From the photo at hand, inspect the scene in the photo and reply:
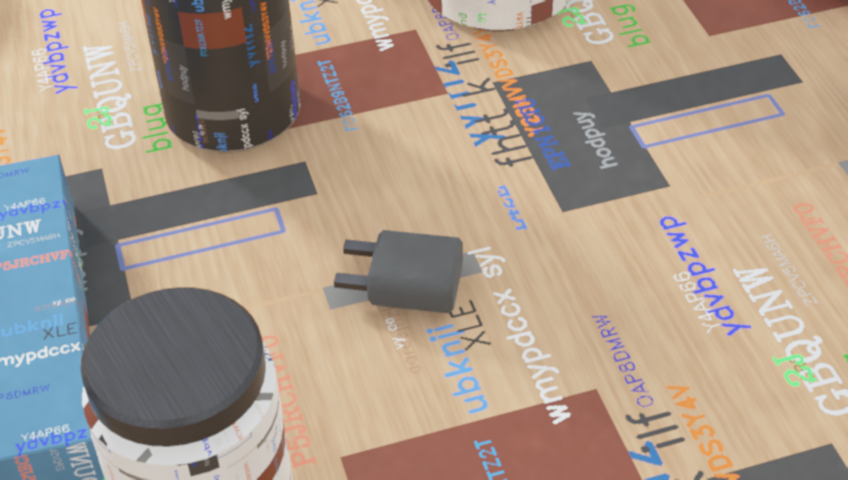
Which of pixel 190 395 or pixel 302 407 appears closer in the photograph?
pixel 190 395

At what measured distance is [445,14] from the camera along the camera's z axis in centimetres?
81.2

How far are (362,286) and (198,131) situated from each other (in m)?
0.138

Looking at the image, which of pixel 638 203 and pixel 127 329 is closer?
pixel 127 329

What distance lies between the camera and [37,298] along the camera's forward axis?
0.627 metres

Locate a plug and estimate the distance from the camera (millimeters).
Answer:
[407,270], 654 millimeters

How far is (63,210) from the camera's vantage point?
666 millimetres

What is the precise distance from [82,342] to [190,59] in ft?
0.530

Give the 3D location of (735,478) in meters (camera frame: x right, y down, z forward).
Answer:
(0.132, 0.101, 0.596)

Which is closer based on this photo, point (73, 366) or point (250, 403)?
point (250, 403)

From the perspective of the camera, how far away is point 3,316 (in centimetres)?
62.0

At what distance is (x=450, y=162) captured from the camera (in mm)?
736

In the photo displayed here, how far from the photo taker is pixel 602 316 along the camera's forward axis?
660mm

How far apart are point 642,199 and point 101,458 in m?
0.316

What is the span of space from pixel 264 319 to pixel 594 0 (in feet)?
0.989

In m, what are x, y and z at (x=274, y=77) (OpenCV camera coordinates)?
(-0.077, -0.083, 0.720)

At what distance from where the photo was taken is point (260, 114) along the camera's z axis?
72.8 cm

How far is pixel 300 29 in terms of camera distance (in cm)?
81.7
